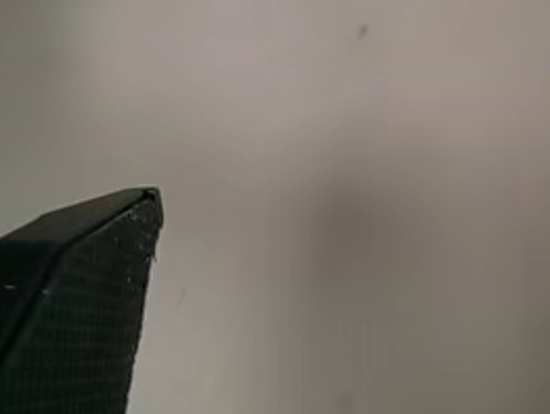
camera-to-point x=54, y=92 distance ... 17.3 centimetres
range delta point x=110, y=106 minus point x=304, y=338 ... 2.3 centimetres
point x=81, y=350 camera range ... 8.0 centimetres
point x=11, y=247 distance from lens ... 8.1 centimetres
